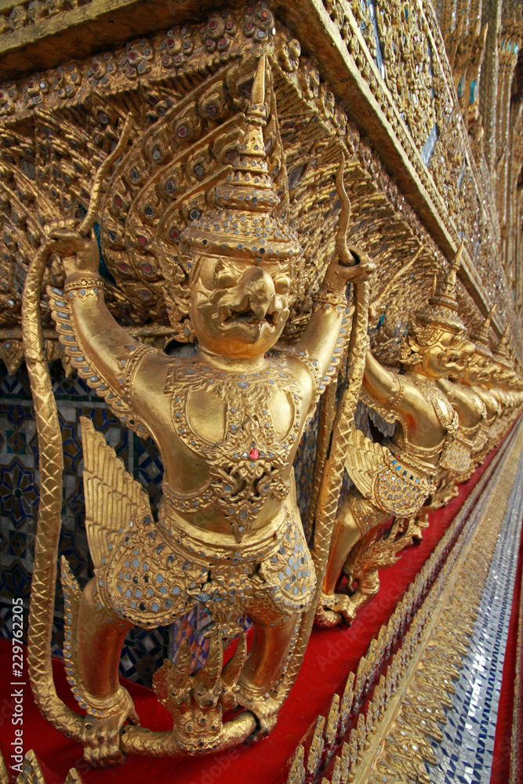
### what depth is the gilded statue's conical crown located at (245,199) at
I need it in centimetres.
~85.2 cm

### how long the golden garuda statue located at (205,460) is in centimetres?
~105.3 cm

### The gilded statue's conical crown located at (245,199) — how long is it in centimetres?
~28.1 cm

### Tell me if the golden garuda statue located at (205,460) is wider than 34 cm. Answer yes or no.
Yes

